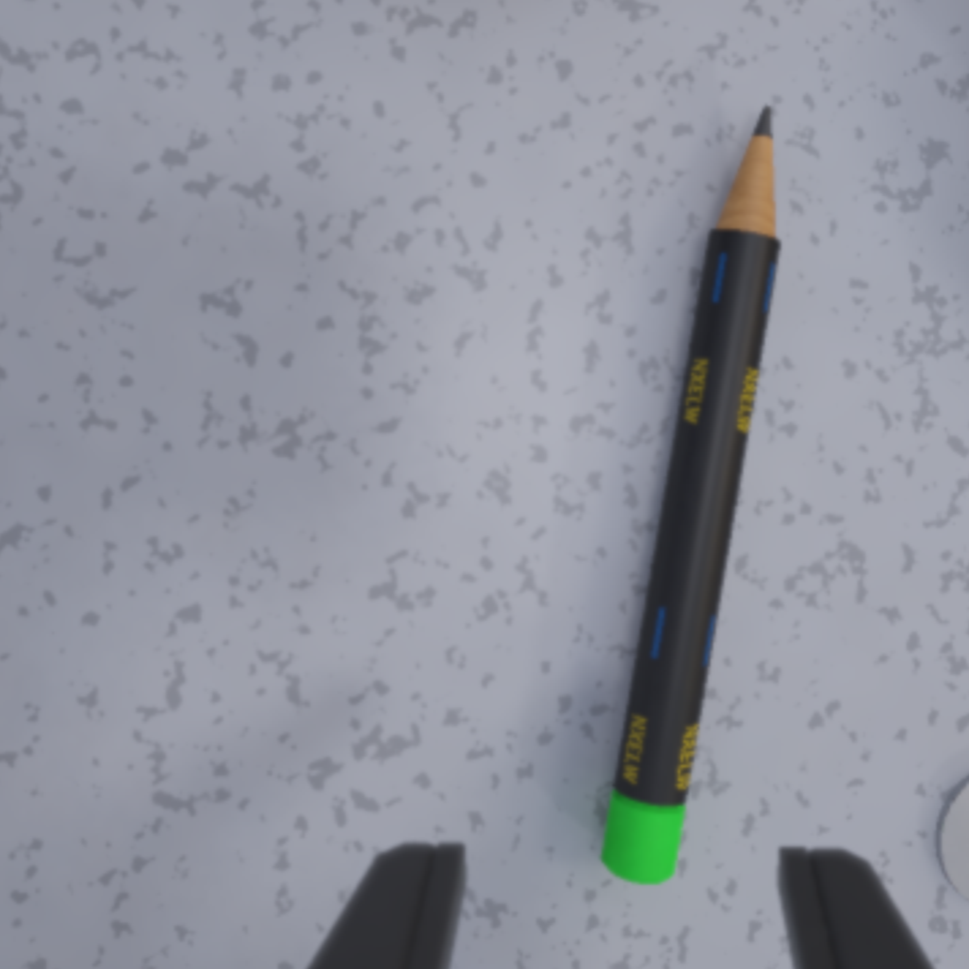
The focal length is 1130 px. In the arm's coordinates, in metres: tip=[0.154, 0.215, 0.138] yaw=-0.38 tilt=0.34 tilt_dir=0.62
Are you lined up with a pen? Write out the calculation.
Pen: pixel (695, 526)
Going straight down, the gripper lands at: (531, 665)
Offset right in the image ≈ 0.022 m
Offset up in the image ≈ 0.021 m
Image right, in the arm's axes = (cos(yaw), sin(yaw)) = (cos(-0.38), sin(-0.38)) = (0.929, -0.371)
Image up, in the arm's axes = (-sin(yaw), cos(yaw)) = (0.371, 0.929)
Move = offset right · image right + offset up · image up = 0.022 · (0.929, -0.371) + 0.021 · (0.371, 0.929) = (0.028, 0.011) m
New position = tip + move = (0.154, 0.215) + (0.028, 0.011) = (0.182, 0.226) m
Distance to move = √(0.028² + 0.011²) = 0.030 m
Lined up (within 0.02 m)? 0.030 ≥ 0.02, so no
